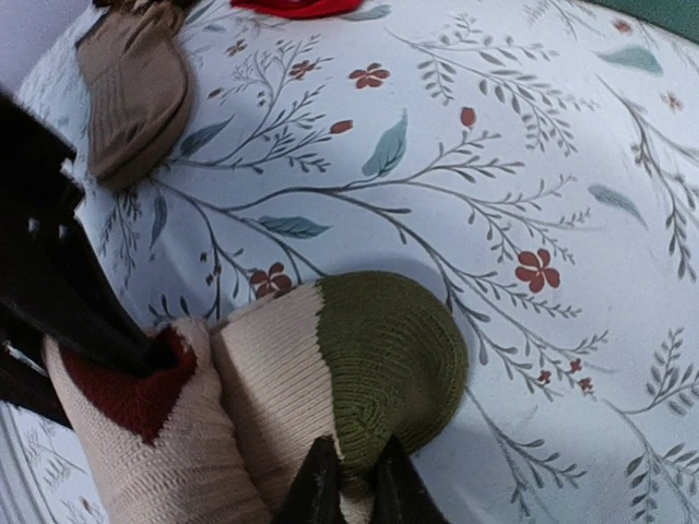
### The spot at pixel x=480, y=69 — depth? Answer in cm. Format: JSON
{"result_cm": 13.3}

### Say the depth of the spot at pixel x=540, y=361. Answer in cm. Format: JSON
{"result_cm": 9.5}

### Compute the depth of the spot at pixel x=61, y=430 in camera coordinates. Answer in cm. Format: JSON
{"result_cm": 13.6}

### What's the spatial distance between the spot at pixel x=61, y=430 and the spot at pixel x=89, y=109? Answer in cm. Format: JSON
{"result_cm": 22.9}

### How far is it from the spot at pixel x=480, y=69 over to the spot at pixel x=464, y=419? Answer in cm. Format: JSON
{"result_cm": 13.0}

